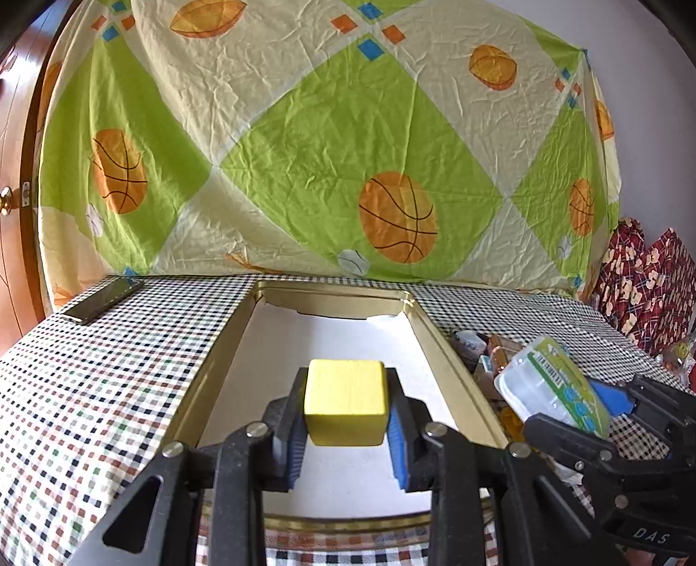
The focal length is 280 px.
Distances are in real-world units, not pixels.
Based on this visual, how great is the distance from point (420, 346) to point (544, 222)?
0.51 metres

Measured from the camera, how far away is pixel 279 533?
0.340ft

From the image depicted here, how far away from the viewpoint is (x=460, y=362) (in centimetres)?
20.6

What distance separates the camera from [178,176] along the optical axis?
38.6 centimetres

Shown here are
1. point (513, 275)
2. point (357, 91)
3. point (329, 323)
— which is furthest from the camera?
point (513, 275)

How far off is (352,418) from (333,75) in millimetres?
480

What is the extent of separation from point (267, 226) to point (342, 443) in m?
0.42

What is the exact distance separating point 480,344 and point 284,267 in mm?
355

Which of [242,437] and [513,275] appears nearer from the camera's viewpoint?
[242,437]

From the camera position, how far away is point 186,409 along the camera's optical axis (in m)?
0.14

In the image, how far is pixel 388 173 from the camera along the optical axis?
44.6cm

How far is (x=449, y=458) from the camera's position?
61mm

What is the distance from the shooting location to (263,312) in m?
0.33

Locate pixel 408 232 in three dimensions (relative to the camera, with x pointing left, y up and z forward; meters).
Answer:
(-0.107, 0.090, 0.486)

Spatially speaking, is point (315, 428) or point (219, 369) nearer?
point (315, 428)

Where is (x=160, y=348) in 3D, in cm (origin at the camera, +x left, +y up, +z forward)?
(20.5, -6.7, 25.1)

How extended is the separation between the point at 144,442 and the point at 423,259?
49.5 cm

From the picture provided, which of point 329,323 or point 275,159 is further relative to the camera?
point 275,159

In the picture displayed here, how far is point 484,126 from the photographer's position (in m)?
0.45

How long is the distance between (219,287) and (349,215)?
0.24 metres

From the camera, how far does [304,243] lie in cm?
48.1

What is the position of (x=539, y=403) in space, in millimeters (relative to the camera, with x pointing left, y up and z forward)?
(-94, -56, 104)

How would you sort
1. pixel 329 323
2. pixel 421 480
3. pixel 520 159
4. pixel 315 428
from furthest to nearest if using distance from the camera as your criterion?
pixel 520 159, pixel 329 323, pixel 315 428, pixel 421 480
